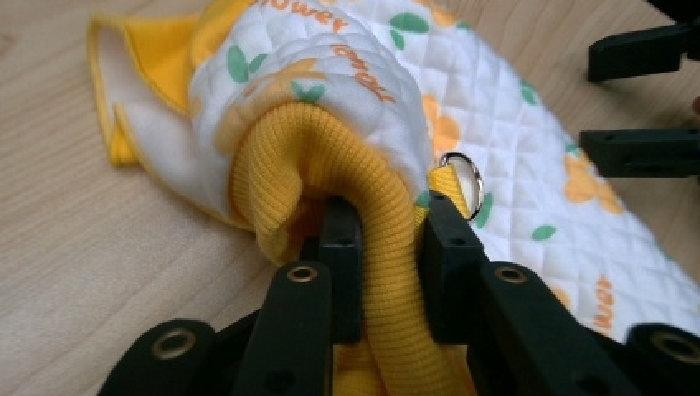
Q: Where along the depth axis is the spot at (302,297), counting from the camera in centimetres? Digits only.
A: 6.2
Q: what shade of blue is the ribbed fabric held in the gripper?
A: the ribbed fabric isn't blue, it's yellow.
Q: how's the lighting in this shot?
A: soft and fairly even
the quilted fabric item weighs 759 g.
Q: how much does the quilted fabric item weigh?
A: 759 g
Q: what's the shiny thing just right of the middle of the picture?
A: it's a metal ring on a small fabric loop.
Q: The quilted white garment at (512,141) farther than the spot at (288,111) by in centimetres? Digits only.
A: 4.2
